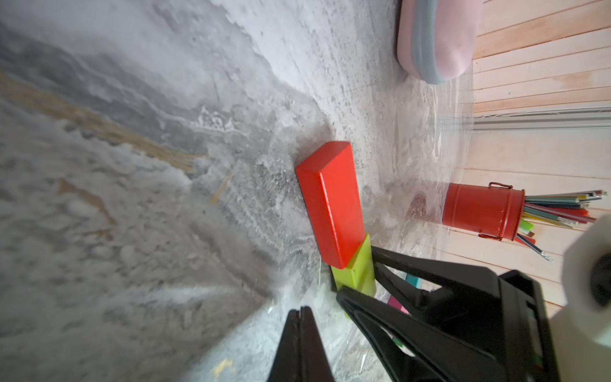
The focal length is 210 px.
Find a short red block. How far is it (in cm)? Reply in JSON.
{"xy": [325, 173], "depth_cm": 9.1}
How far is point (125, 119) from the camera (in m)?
0.053
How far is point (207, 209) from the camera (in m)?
0.072
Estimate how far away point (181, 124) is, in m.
0.062
